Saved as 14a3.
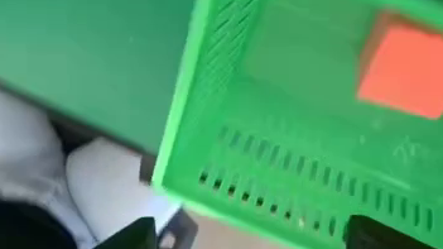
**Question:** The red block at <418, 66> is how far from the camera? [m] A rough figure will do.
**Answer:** The camera is 0.16 meters from the red block at <418, 66>.

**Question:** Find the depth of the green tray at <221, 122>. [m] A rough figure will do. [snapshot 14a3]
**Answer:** About 0.20 meters.

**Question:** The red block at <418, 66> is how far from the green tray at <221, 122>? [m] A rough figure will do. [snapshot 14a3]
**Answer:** Close to 0.09 meters.

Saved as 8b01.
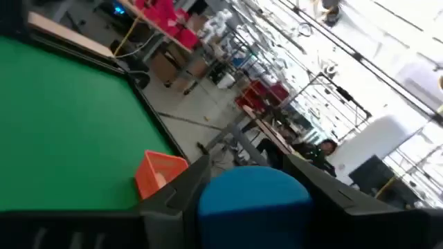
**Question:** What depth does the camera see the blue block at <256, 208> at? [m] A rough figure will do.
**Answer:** Around 0.06 meters.

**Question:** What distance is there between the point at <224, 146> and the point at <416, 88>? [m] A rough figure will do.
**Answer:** ~3.07 meters

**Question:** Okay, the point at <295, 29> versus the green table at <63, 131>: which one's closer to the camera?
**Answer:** Should be the green table at <63, 131>.

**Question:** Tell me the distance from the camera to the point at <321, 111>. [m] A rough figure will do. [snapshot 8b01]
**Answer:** I'd estimate 3.87 meters.

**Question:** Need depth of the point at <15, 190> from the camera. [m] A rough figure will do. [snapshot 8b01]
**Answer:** Its depth is about 0.26 meters.

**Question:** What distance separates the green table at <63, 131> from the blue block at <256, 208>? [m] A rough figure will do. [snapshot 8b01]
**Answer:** Roughly 0.41 meters in a straight line.

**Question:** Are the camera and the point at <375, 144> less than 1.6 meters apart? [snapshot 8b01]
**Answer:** no

